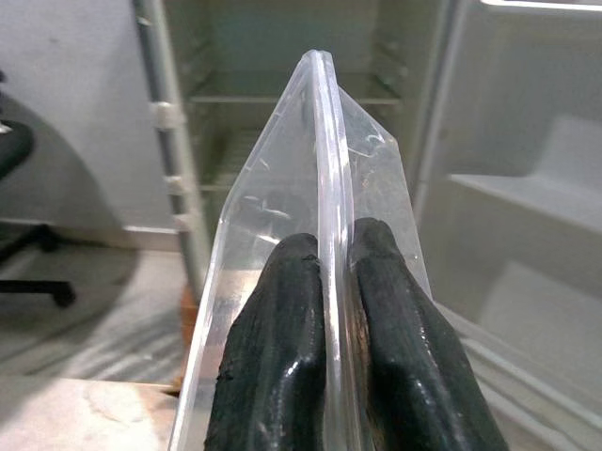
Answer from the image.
the point at <30, 417> distance from lens (inches) = 32.7
range offset the point at <131, 301> behind the point at <87, 423> (inches) = 10.6
sensor-to-point at <465, 69> distance (inches) = 17.2
the point at <403, 327> depth value (inches) = 2.4
Euclidean distance the point at <465, 69> to the point at <28, 385> (inches) = 42.9
the point at <28, 385> distance from viewpoint (inches) = 34.8
